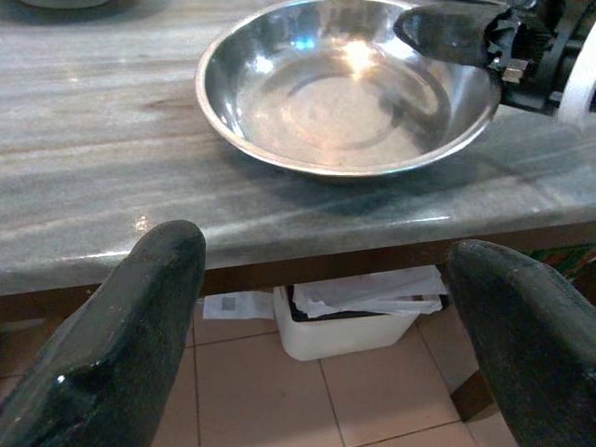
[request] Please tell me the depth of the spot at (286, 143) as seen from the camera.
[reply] 0.225 meters
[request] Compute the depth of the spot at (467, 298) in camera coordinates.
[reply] 0.091 meters
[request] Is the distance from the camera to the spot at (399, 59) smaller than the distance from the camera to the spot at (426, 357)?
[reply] yes
